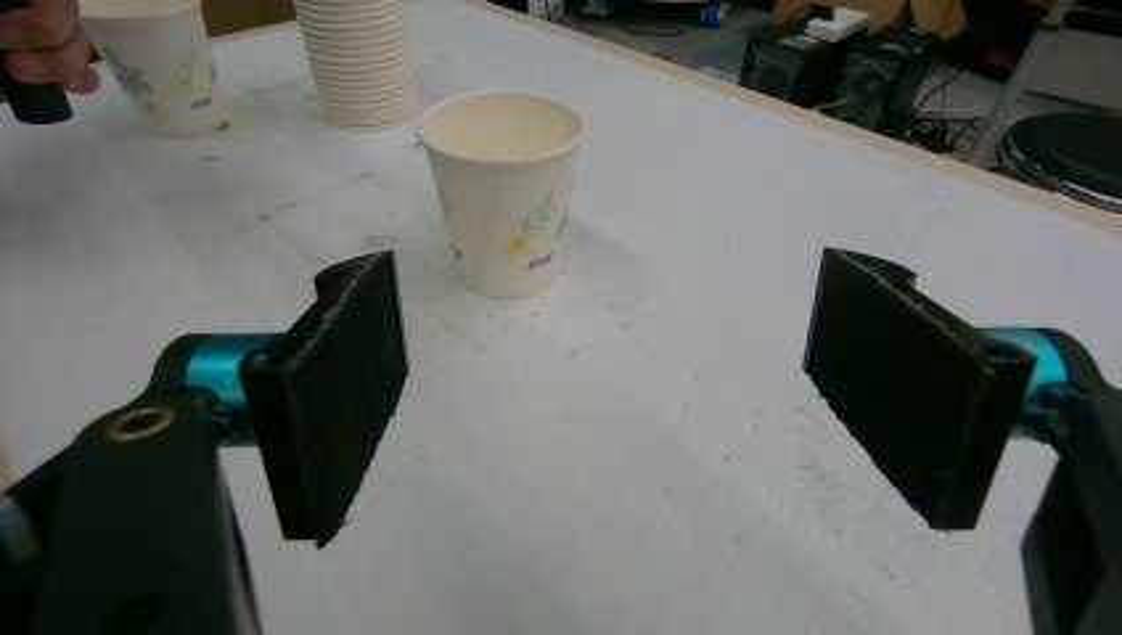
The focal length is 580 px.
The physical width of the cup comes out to 5.8cm.
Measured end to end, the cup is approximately 9.8cm.
